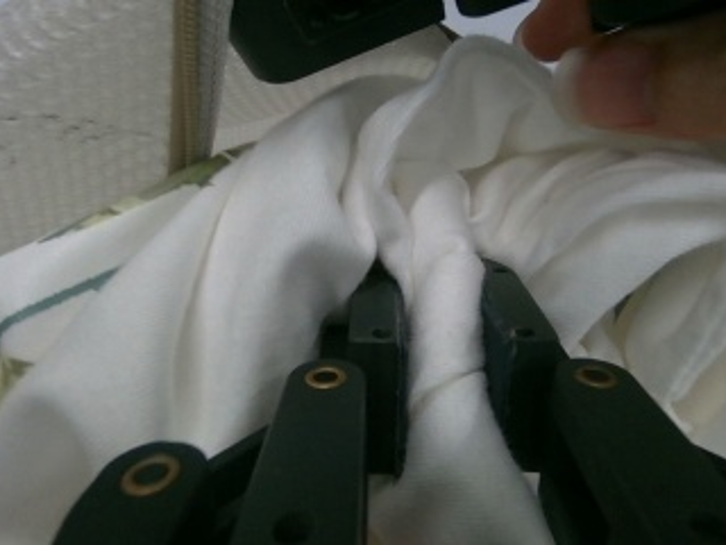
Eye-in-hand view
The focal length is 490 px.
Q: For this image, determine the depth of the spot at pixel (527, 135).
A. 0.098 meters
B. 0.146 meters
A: A
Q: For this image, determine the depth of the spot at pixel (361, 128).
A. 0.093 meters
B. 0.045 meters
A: A
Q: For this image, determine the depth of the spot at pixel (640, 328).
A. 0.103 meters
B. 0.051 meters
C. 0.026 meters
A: A
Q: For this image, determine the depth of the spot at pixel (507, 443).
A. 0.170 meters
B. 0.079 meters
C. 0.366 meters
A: B
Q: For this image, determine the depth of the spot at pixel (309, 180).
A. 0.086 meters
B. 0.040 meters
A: A
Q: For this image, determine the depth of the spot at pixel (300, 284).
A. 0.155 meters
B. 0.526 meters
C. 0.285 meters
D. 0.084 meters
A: D
